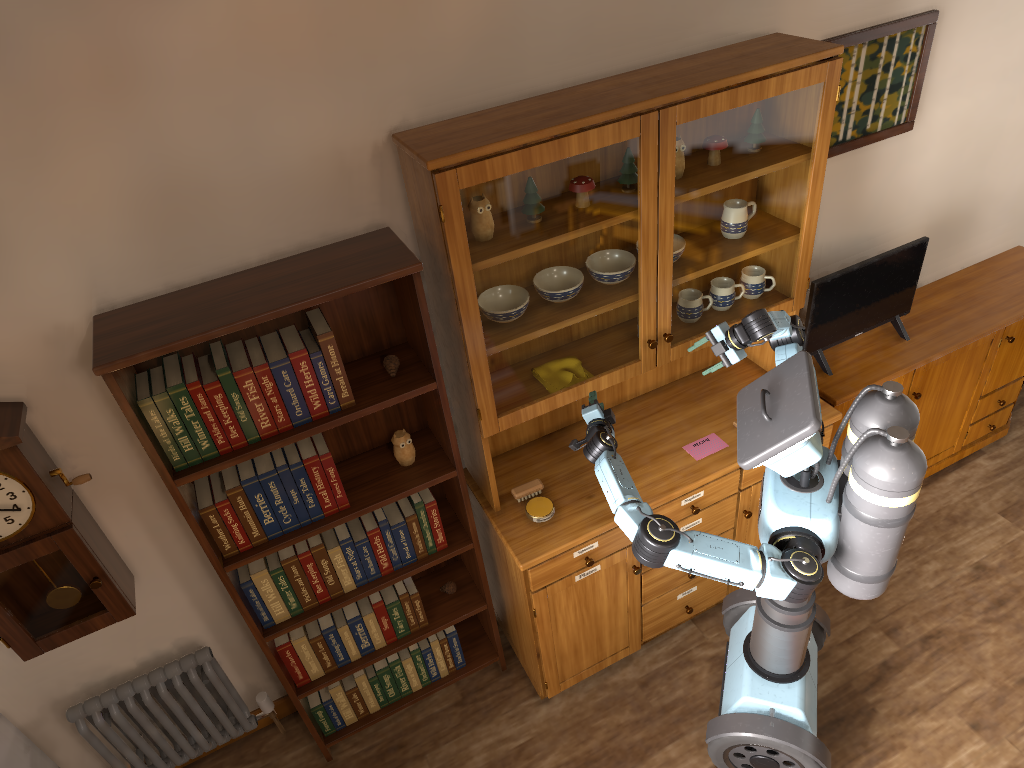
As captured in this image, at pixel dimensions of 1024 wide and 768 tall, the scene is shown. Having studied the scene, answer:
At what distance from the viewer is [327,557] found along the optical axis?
6.607ft

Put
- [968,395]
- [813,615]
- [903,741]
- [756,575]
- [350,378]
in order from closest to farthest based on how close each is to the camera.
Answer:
[756,575], [350,378], [813,615], [903,741], [968,395]

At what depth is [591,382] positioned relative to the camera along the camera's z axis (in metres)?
2.053

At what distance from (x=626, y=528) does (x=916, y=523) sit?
1.962 metres

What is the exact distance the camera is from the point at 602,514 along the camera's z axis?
213.0cm

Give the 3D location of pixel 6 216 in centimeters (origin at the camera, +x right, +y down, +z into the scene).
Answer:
(-103.6, -34.3, 145.1)

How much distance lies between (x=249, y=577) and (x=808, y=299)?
2.010 m

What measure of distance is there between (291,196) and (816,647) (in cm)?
213.5

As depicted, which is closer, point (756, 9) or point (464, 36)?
point (464, 36)

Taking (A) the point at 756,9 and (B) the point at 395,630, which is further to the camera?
(B) the point at 395,630

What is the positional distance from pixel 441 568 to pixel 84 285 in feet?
4.888

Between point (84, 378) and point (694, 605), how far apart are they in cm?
209.2

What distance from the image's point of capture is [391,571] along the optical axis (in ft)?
7.085

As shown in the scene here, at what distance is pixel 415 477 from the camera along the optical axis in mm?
2019

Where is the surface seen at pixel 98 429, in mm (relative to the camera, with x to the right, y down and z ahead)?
(-1031, 113, 1765)

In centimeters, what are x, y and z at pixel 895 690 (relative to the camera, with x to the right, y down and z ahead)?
(132.2, 105.6, 243.9)

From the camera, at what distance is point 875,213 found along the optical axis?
2.656 metres

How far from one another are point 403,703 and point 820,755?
1.355 metres

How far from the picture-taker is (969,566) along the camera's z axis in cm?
278.7

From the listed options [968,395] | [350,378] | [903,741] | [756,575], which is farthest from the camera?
[968,395]

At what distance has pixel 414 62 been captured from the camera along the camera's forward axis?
1.649 m

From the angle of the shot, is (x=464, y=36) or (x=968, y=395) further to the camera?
(x=968, y=395)

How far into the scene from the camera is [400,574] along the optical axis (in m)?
2.152
